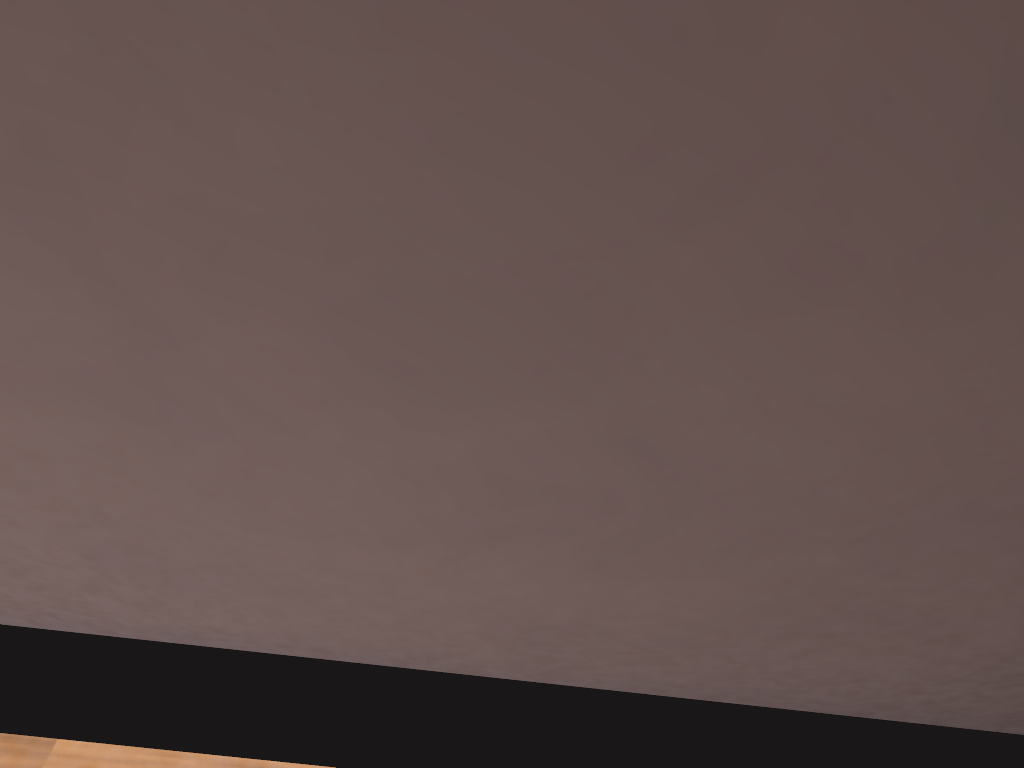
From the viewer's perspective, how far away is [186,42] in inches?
18.67

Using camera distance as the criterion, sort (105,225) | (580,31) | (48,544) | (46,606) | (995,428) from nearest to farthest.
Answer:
1. (580,31)
2. (105,225)
3. (995,428)
4. (48,544)
5. (46,606)

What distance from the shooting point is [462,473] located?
90.2cm

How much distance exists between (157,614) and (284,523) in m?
0.700

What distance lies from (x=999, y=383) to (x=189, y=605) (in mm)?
1632

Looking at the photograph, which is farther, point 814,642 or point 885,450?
point 814,642

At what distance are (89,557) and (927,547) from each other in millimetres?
1632

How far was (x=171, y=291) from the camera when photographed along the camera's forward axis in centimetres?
67.1

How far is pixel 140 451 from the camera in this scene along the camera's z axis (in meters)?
0.920

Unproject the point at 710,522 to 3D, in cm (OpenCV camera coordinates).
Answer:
(33.1, 23.1, 95.5)

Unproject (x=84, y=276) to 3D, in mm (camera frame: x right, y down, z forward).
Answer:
(-496, -125, 664)

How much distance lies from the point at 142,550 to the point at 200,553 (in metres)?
0.125

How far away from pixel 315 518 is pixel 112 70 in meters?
0.749

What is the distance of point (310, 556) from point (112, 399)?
1.609 feet

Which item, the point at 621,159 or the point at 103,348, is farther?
the point at 103,348

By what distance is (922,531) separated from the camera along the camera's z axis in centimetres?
93.0

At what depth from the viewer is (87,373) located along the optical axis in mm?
789

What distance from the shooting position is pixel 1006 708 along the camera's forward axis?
152.0 cm

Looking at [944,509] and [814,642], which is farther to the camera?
[814,642]

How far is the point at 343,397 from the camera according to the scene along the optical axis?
0.788 metres

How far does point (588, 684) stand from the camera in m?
1.618

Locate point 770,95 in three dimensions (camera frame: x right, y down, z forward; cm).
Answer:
(21.3, -23.8, 47.3)

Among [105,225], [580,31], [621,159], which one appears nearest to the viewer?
[580,31]
